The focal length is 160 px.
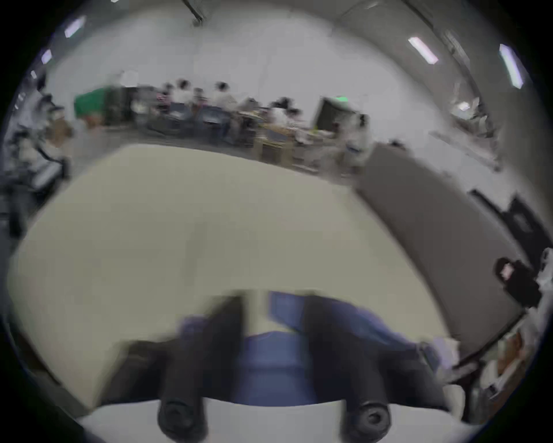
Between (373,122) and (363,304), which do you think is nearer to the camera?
(363,304)

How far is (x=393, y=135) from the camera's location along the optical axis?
5.200m

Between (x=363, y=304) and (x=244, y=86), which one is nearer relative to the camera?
(x=363, y=304)

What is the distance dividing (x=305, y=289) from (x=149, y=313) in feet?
1.344

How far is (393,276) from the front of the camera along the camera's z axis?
542 millimetres

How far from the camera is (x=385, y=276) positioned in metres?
0.532

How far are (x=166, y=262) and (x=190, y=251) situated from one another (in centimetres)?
8.3

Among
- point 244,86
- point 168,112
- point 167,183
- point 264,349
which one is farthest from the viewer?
point 244,86

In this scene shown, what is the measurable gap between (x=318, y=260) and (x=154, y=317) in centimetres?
50.6

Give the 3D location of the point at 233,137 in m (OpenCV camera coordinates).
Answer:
(-0.886, -1.758, 3.022)

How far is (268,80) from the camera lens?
398.5cm

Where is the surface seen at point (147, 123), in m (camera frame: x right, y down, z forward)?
(-2.592, -1.968, 2.194)

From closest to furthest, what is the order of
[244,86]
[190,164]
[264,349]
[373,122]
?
[264,349] → [190,164] → [244,86] → [373,122]

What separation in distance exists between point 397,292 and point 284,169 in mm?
1122

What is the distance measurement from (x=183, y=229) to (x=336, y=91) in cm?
638.7

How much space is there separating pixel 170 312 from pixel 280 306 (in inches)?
10.49

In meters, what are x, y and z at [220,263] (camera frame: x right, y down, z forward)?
(-0.158, 0.116, 0.432)

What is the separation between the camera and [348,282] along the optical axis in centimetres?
47.9

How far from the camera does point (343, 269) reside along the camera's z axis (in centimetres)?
52.3

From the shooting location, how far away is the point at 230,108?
250.1cm

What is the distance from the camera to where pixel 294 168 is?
10.328 ft

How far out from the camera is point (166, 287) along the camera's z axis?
0.327m

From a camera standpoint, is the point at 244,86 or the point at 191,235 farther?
the point at 244,86
